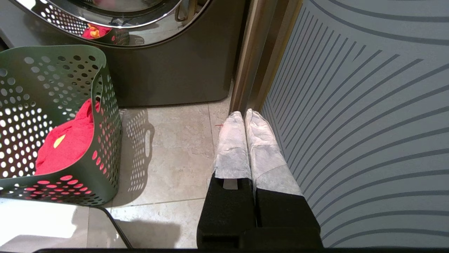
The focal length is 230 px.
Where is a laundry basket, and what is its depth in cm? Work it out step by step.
Position in the image: (53, 76)
Opposite edges: (60, 46), (60, 201)
Apparent span = 201 − 46 = 155 px
Physical span ≈ 43.5 cm
Distance from the camera = focal length × physical span / apparent span = 230 × 43.5 / 155 = 64.5 cm
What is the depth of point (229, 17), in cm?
68.0
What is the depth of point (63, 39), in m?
0.66
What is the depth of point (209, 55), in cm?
78.0
